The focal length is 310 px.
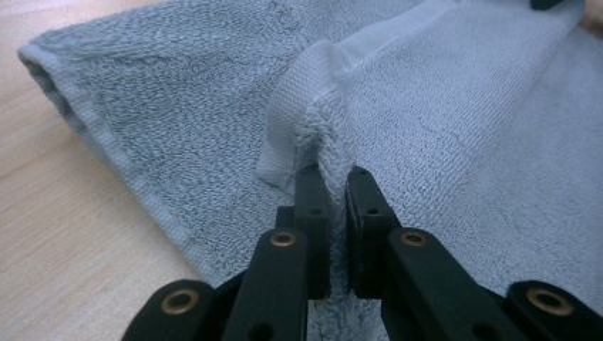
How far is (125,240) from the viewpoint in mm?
120

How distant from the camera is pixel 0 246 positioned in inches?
4.27

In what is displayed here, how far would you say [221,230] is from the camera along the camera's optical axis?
0.366 feet

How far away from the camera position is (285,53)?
0.170 m

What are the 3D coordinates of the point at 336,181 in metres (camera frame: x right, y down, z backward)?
(0.011, 0.003, -0.100)

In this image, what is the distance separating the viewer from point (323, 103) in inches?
4.24

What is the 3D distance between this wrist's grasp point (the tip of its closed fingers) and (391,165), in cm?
4.6

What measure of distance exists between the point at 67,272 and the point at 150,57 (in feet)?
0.275

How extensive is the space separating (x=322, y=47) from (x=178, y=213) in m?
0.099

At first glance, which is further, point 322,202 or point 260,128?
point 260,128

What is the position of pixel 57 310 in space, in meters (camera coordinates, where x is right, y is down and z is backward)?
(-0.083, 0.048, -0.104)

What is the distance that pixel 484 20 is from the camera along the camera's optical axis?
234 millimetres

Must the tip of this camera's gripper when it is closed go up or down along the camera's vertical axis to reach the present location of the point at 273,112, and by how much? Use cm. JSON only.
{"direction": "up", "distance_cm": 3.1}

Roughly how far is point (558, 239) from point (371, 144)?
0.448 feet

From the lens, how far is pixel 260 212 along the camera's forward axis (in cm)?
12.2

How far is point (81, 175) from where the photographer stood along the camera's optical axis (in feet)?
0.417

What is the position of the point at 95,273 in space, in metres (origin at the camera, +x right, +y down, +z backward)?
(-0.076, 0.038, -0.112)

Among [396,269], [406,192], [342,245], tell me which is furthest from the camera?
[406,192]

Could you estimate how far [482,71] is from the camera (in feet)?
0.654

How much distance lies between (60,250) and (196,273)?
5.5 cm

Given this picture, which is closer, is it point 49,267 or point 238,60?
point 49,267

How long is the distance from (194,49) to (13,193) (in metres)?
0.090

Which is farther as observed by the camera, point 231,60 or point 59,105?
point 231,60

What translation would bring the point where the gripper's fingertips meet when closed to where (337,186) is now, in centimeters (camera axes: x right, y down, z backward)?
(0.2, -0.2, 1.4)

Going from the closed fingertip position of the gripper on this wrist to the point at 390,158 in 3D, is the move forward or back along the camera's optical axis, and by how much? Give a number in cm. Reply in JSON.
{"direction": "forward", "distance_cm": 3.6}

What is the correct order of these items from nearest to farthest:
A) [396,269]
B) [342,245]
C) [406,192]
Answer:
[396,269] < [342,245] < [406,192]

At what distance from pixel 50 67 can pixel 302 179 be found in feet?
0.277
